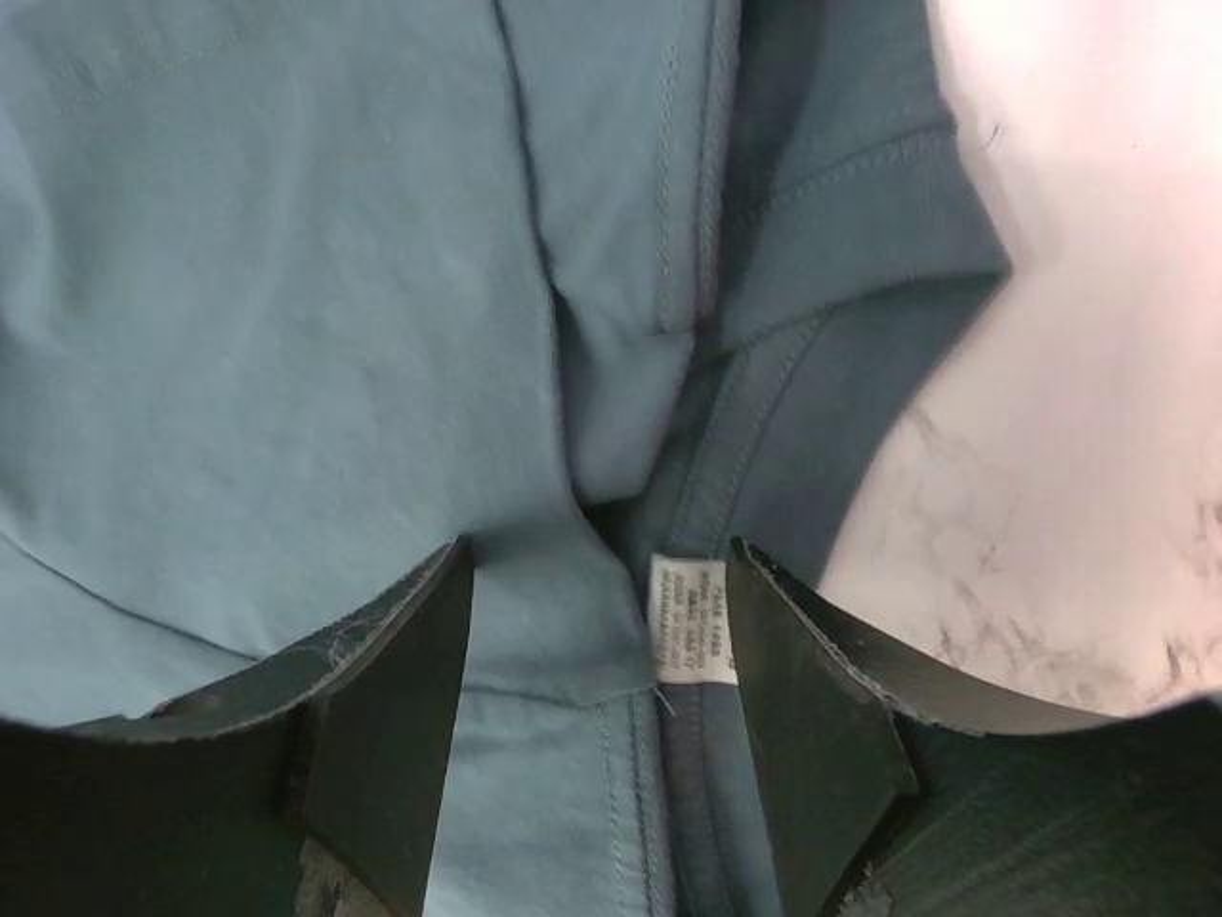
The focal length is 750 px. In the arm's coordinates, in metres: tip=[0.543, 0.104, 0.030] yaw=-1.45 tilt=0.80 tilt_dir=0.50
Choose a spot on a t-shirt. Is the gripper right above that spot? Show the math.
T-shirt: at (587, 285)
Going straight down, the gripper lands at: (605, 558)
Error right in the picture ≈ -0.002 m
Error up in the picture ≈ 0.055 m
Picture right, in the arm's axes = (cos(yaw), sin(yaw)) = (cos(-1.45), sin(-1.45)) = (0.121, -0.993)
Picture up, in the arm's axes = (-sin(yaw), cos(yaw)) = (0.993, 0.121)
Move = error right · picture right + error up · picture up = -0.002 · (0.121, -0.993) + 0.055 · (0.993, 0.121) = (0.054, 0.009) m
Goal = tip + move = (0.543, 0.104) + (0.054, 0.009) = (0.597, 0.113) m
Distance to move = √(0.054² + 0.009²) = 0.055 m
Lined up (within 0.02 m)? 0.055 ≥ 0.02, so no
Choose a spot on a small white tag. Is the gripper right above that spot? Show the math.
Small white tag: at (690, 625)
Going straight down, the gripper lands at: (605, 558)
Error right in the picture ≈ 0.017 m
Error up in the picture ≈ -0.014 m
Picture right, in the arm's axes = (cos(yaw), sin(yaw)) = (cos(-1.45), sin(-1.45)) = (0.121, -0.993)
Picture up, in the arm's axes = (-sin(yaw), cos(yaw)) = (0.993, 0.121)
Move = error right · picture right + error up · picture up = 0.017 · (0.121, -0.993) + (-0.014) · (0.993, 0.121) = (-0.012, -0.019) m
Goal = tip + move = (0.543, 0.104) + (-0.012, -0.019) = (0.531, 0.085) m
Distance to move = √((-0.012)² + (-0.019)²) = 0.022 m
Lined up (within 0.02 m)? 0.022 ≥ 0.02, so no
